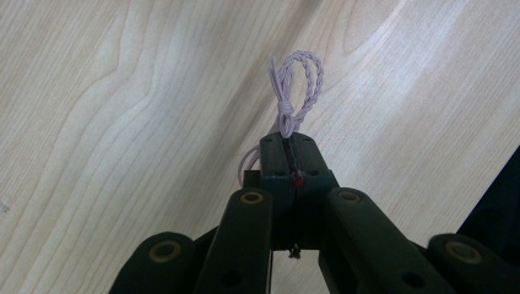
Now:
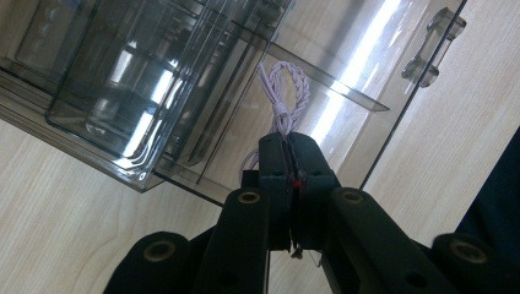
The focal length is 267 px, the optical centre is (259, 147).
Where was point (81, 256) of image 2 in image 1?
[69, 95]
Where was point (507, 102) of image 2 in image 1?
out of view
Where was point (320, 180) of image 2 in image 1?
on the gripper
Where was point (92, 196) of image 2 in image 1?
[87, 13]
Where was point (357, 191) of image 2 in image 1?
on the gripper
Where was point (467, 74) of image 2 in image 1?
out of view
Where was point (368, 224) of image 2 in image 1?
on the gripper
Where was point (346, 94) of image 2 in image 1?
out of view
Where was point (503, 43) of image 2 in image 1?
out of view
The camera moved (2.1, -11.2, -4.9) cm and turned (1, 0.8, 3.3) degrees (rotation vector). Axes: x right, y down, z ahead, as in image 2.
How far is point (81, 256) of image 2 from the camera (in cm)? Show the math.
Same point in image 1: (69, 95)
Lens distortion: small
Corrected for the turn = (69, 95) rotated by (-1, -0.8, -3.3) degrees = (61, 111)
Parallax in y = 111 - 256 = -145 px
Pixels from centre = 111 - 147 = -36 px
Depth = (focal length * move down - pixels from centre * move ahead) / parallax = (267 * (-11.2) - (-36) * (-4.9)) / (-145) = (-2990.4 - 176.4) / (-145) = -3166.8 / (-145) = 21.8 cm
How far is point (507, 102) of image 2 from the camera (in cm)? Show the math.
Same point in image 1: out of view, so can't triangulate
Estimated depth ≈ 20.8 cm
